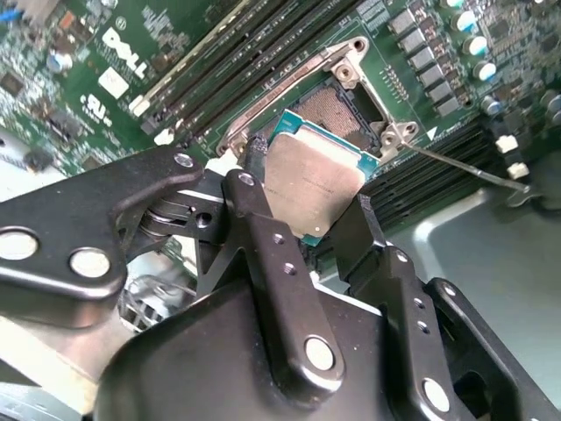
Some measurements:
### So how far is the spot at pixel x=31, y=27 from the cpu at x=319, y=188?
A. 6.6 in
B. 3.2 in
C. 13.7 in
A

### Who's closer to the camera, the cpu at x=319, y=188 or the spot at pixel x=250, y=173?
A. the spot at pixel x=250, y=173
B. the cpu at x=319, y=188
A

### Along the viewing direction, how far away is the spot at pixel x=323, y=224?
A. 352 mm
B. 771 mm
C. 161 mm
C

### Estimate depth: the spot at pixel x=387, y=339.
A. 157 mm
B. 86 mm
B

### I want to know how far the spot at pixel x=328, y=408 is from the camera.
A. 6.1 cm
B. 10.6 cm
A

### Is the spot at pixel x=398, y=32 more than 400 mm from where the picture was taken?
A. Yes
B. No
B

